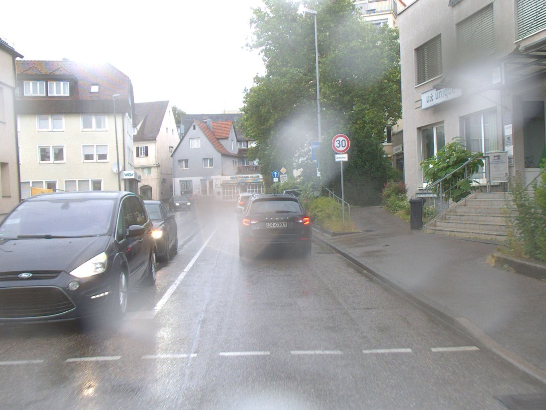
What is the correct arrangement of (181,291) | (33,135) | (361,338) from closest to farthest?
(361,338), (181,291), (33,135)

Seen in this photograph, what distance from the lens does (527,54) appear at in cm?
1349

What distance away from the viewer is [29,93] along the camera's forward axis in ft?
177

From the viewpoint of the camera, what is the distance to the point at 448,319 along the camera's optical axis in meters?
7.02

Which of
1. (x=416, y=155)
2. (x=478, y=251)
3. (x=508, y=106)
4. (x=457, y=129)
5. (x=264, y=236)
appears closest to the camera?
(x=478, y=251)

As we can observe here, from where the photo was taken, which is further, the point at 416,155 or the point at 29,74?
the point at 29,74

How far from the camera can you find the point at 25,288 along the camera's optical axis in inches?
260

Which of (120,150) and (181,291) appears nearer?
(181,291)

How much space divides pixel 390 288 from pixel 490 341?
11.4 feet

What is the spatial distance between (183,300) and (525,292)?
4869 mm

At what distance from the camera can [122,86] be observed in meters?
56.8

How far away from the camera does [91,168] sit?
54617mm

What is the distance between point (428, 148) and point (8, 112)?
18566 millimetres

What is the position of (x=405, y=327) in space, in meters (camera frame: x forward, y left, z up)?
(6.87, -1.57, -1.39)

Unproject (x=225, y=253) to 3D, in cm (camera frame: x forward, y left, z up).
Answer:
(1543, 123, -122)

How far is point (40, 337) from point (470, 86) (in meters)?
13.1

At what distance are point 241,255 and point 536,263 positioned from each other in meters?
6.42

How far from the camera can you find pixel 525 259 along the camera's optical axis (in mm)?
9349

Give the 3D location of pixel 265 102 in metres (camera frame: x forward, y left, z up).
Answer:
(32.39, 0.41, 5.41)

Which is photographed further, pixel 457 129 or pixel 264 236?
pixel 457 129

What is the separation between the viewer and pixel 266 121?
111 ft

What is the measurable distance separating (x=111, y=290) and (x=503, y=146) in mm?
14433

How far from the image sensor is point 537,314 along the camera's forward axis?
660 cm
